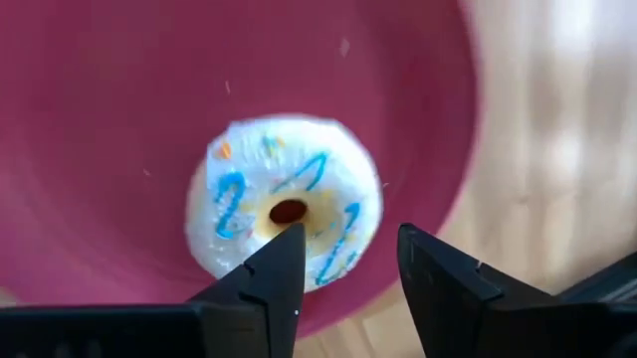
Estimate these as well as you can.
1. At what distance from the camera does the yellow-white donut @ [284, 158] appear? Use cm. Return JSON.
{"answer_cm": 11}
2. Which way and how far, horizontally and vertically, to line the fingers up with the red plate @ [131, 74]? Use cm. Return JSON. Positive means right and down.
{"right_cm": -8, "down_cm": -5}
3. The gripper must shift which way to line up with the yellow-white donut @ [284, 158], left or right? Return JSON.
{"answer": "left"}
4. For the tool to point directly at the yellow-white donut @ [284, 158], does it move up or down in the camera picture? Return JSON.
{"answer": "up"}
